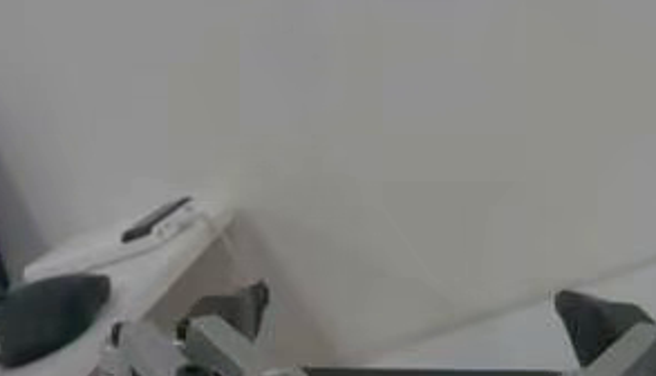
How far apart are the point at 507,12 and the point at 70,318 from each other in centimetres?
43.7

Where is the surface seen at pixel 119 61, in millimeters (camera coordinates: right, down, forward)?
(-207, -127, 745)

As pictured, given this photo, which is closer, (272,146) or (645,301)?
(645,301)

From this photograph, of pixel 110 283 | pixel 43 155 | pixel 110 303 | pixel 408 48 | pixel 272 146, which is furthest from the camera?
pixel 43 155

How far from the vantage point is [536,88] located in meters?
0.667

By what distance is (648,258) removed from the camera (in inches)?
27.20

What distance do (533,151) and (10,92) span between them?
1.757 feet

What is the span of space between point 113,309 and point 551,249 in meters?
0.404

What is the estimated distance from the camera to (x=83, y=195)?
799 mm

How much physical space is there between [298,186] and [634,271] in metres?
0.334

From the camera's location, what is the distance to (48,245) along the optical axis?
82.6 centimetres

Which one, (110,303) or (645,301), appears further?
(645,301)

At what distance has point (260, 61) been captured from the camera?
0.714 metres

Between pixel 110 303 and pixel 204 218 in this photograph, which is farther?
pixel 204 218

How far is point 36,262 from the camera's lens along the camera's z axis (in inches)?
30.12

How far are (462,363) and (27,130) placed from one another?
500 millimetres

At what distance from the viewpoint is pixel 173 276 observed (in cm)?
63.4

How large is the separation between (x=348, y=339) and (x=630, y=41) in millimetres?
409

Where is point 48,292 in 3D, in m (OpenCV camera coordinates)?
(-0.195, 0.072, 0.542)

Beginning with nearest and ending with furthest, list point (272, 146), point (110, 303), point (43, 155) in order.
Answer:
point (110, 303), point (272, 146), point (43, 155)

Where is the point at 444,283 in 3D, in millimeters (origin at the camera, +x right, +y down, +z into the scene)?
(118, 94, 744)

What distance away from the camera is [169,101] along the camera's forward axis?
746 millimetres

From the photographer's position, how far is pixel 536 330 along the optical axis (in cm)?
67.6
